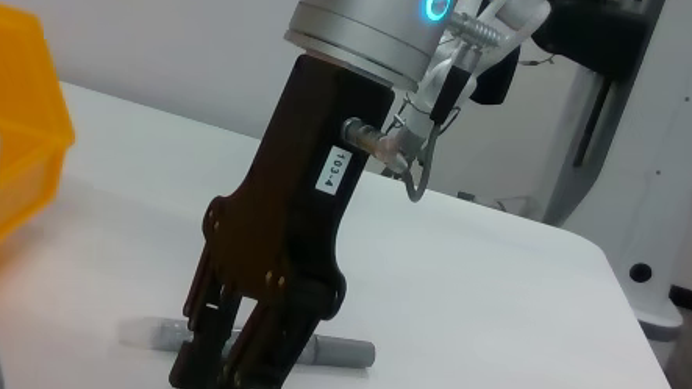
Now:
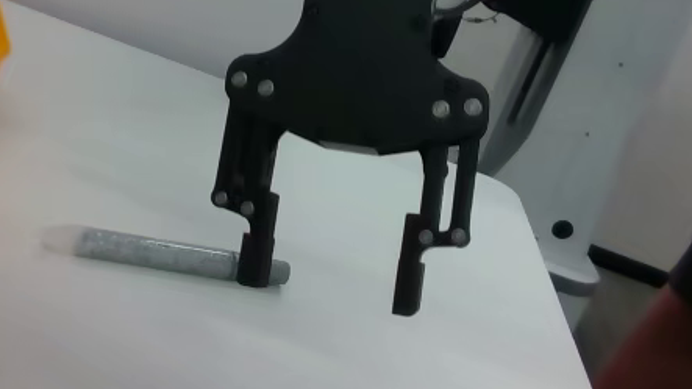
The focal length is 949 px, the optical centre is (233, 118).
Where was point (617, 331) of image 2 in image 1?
out of view
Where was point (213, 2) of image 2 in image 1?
[269, 69]
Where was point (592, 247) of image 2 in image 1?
[673, 288]
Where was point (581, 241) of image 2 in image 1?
[661, 283]
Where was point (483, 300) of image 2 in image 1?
[579, 368]
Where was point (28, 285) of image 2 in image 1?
[109, 383]
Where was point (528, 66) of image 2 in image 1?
[590, 106]
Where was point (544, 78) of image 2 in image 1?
[608, 118]
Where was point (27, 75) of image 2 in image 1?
[90, 158]
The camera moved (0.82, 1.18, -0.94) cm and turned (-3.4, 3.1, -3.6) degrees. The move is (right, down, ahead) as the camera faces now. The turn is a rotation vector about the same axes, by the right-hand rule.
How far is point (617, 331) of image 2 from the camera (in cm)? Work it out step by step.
In image 1: out of view, so can't triangulate
Depth ~ 258.2 cm
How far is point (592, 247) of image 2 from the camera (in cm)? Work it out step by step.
In image 1: (673, 288)
Lens distortion: small
Without the rotation = (673, 288) rotated by (3.4, -3.1, 3.6) degrees = (599, 252)
Parallax in x = 599 - 592 = 7 px, too small to triangulate
Depth ~ 298.8 cm
